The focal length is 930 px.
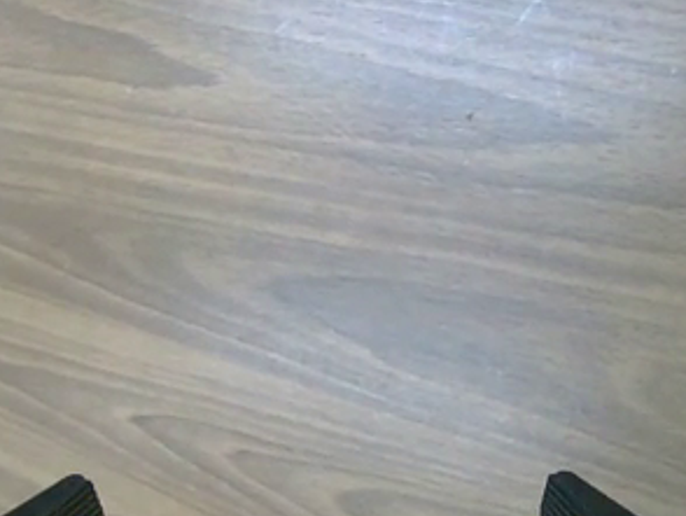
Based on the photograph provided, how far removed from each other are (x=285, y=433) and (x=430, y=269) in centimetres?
8.0

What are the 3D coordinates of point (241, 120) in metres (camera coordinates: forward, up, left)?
(0.314, 0.045, 0.034)

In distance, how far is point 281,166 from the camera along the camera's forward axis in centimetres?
30.9

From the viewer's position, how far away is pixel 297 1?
30.0 centimetres

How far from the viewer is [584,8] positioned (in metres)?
0.261

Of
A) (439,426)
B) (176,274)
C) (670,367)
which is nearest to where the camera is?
(670,367)

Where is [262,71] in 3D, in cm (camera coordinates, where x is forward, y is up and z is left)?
(30.8, 5.9, 2.6)

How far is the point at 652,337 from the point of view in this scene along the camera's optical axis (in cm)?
26.0

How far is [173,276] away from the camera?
1.093 feet

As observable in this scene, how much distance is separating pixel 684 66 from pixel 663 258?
2.00 inches

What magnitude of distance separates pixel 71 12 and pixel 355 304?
149mm

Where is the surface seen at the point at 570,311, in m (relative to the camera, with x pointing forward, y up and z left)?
(0.270, -0.016, -0.067)

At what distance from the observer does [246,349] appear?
0.323 m

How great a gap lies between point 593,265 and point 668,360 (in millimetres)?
34

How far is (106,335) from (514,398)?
0.524 feet

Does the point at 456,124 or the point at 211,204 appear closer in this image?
the point at 456,124

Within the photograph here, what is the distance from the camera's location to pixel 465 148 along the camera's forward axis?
280mm

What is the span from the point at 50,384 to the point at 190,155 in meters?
0.115

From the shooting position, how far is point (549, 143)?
0.268 metres

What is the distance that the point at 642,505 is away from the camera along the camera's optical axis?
0.868 feet

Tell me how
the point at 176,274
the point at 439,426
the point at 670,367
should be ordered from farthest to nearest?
the point at 176,274 > the point at 439,426 > the point at 670,367

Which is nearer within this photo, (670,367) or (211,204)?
(670,367)
